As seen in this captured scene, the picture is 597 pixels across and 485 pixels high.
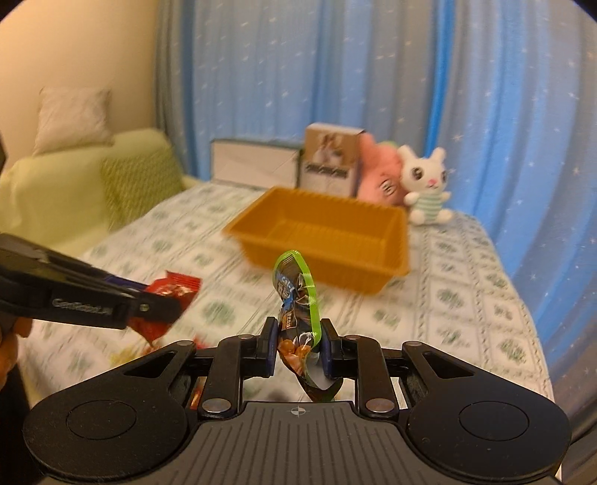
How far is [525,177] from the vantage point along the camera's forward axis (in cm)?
59.6

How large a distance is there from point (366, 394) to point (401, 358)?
2.9 cm

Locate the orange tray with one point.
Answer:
[392, 265]

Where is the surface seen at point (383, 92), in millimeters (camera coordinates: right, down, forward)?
(271, -525, 742)

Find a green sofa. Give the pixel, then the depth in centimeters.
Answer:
(75, 194), 98.2 centimeters

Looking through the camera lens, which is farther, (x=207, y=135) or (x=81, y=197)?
(x=207, y=135)

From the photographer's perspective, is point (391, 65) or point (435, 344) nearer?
point (435, 344)

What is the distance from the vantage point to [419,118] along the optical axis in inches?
26.41

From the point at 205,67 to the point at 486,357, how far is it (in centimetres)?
154.3

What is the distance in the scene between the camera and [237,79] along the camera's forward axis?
3.437 feet

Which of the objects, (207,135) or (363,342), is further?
(207,135)

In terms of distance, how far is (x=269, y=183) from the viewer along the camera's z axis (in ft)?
2.335

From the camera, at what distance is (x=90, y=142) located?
1.012 m

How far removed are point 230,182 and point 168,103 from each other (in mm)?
1035

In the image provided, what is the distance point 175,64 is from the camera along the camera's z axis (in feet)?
3.778

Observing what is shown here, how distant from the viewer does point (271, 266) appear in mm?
427

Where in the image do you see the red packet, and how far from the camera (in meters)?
(172,294), 0.187 meters

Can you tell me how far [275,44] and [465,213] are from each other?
2.982 feet

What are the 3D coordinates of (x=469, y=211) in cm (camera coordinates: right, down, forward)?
(52.7, -14.2, 72.9)

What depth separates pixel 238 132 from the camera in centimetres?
117.5
